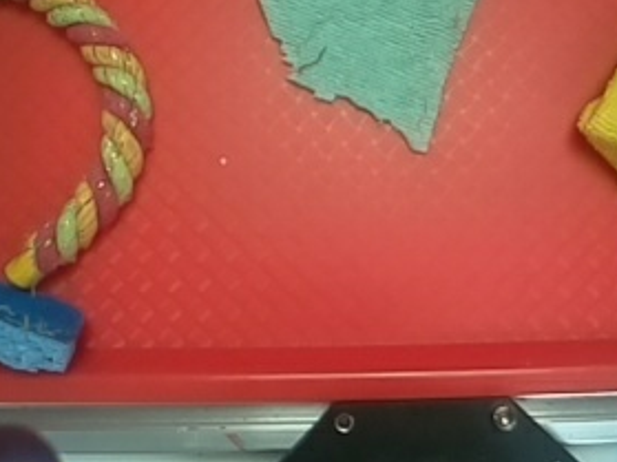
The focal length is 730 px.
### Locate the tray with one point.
[251, 228]

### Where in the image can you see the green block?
Green block not found.

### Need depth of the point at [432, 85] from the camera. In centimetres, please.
27.9

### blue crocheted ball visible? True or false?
False.

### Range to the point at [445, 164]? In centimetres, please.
27.9

